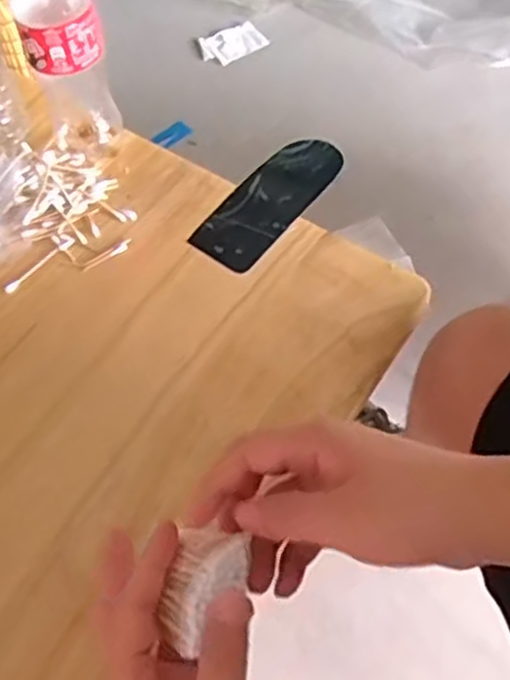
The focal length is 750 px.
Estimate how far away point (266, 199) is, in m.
0.641
